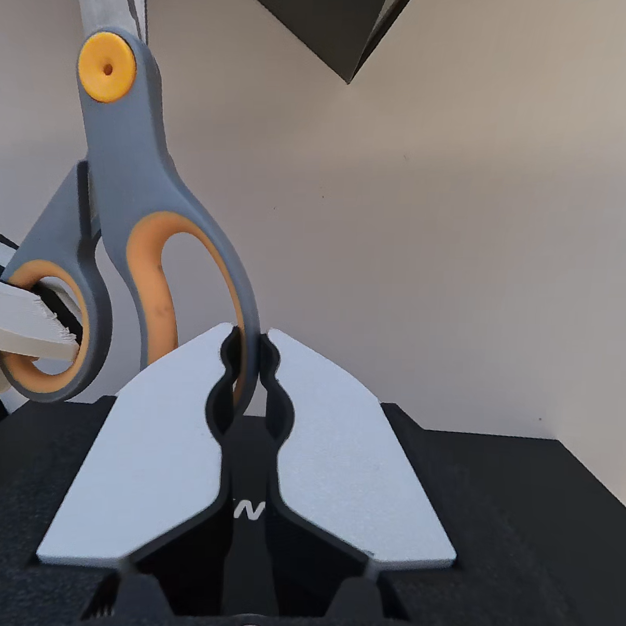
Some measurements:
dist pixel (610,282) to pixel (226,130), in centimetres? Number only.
32.6
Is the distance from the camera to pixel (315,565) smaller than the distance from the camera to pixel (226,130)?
Yep.
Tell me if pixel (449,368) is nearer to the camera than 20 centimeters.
Nope.
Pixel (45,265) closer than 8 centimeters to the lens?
Nope.
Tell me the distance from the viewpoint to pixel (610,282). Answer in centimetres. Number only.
37.7
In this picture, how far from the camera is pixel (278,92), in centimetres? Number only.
33.0
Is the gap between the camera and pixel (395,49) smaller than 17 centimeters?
Nope.
